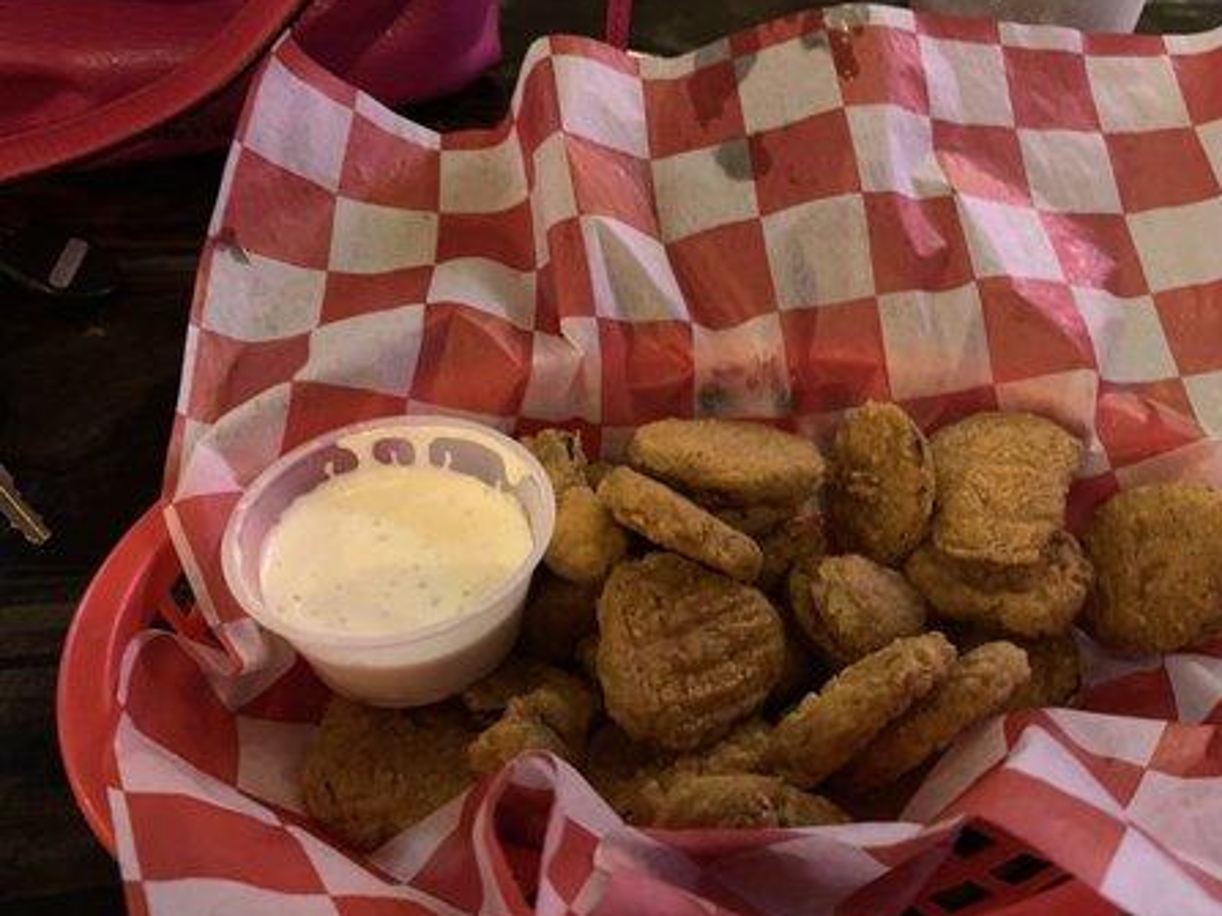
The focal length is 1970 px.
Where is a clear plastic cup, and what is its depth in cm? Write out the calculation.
Position in the image: (419, 646)
Edge pixels: (263, 627), (548, 479)
Size in the image = √((548 - 263)² + (627 - 479)²) = 321 px
Actual size ≈ 6.9 cm
Depth = focal length × actual size / size in the image = 1970 × 6.9 / 321 = 42.3 cm
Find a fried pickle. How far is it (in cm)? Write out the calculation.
Position in the image: (939, 717)
Edge pixels: (837, 788), (1023, 652)
Size in the image = √((1023 - 837)² + (788 - 652)²) = 230 px
Actual size ≈ 4.7 cm
Depth = focal length × actual size / size in the image = 1970 × 4.7 / 230 = 40.3 cm
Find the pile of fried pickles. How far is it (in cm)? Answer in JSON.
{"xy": [796, 616], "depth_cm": 43.7}
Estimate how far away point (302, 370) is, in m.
0.466
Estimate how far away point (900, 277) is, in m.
0.483
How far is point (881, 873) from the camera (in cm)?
37.8
